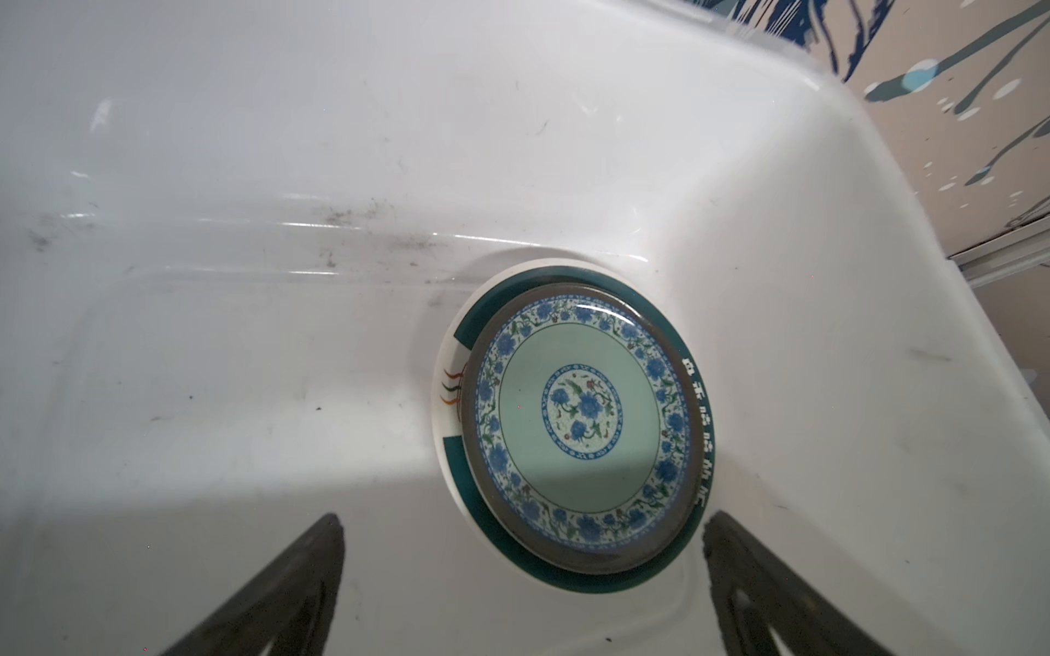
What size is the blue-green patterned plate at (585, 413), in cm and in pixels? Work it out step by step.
Actual size ~ 15.1 cm
Edge pixels: (475, 345), (691, 515)
Size in pixels = sqrt((691 - 475)**2 + (515 - 345)**2) = 275 px
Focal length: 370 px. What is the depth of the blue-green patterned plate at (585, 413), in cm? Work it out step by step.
Depth = focal length * actual size / size in pixels = 370 * 15.1 / 275 = 20.3 cm
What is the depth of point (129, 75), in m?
0.143
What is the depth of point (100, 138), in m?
0.161
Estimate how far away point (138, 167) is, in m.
0.175
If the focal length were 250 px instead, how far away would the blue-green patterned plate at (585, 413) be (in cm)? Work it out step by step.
Depth = focal length * actual size / size in pixels = 250 * 15.1 / 275 = 13.7 cm
